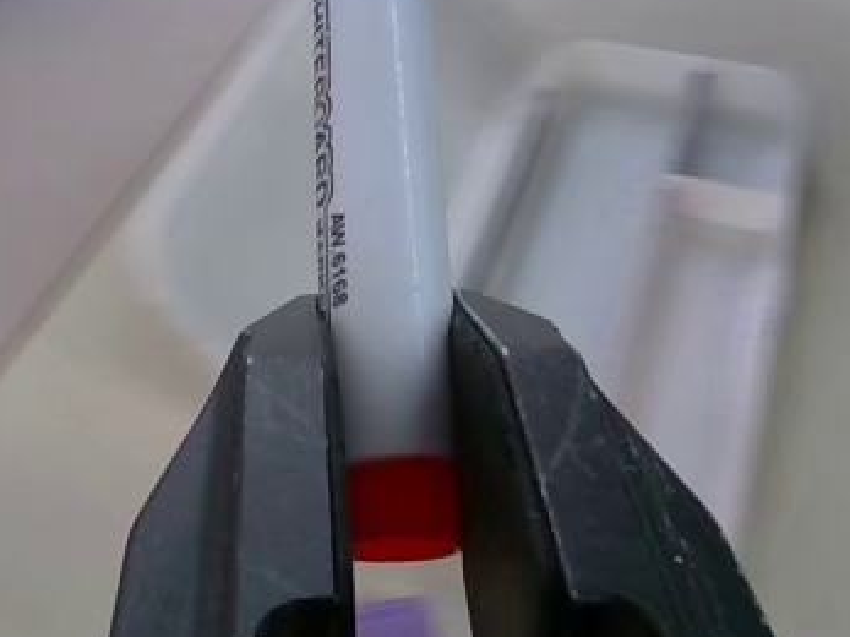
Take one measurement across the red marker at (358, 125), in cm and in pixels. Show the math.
Physical size ≈ 1.3 cm
Edges: (316, 129), (435, 119)
Apparent size = √((435 - 316)² + (129 - 119)²) = 119 px
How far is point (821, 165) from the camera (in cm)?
32.4
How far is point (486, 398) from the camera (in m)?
0.08
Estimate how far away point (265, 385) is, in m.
0.08
